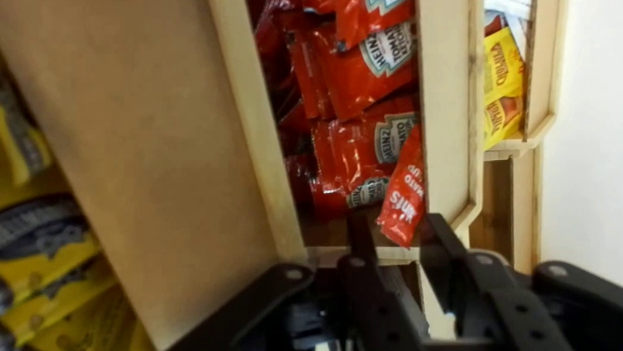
whats closer to the camera the single red sachet @ [407, 182] or the spot at pixel [579, 226] Answer: single red sachet @ [407, 182]
Estimate, in the real 3D scene, the distance from the spot at pixel [579, 226] to the single red sachet @ [407, 182]. (Unit: inches) Answer: 9.1
distance camera the spot at pixel [594, 270]
(Unit: inches) Answer: 13.6
Which is nearer to the camera, would you say: the spot at pixel [309, 210] or the spot at pixel [501, 252]? Answer: spot at pixel [309, 210]
Next: depth of the spot at pixel [601, 11] minus depth of the spot at pixel [40, 196]. (Unit: inches) Answer: 7.5
Say the depth of the spot at pixel [413, 162]. (Unit: inches) Answer: 7.1
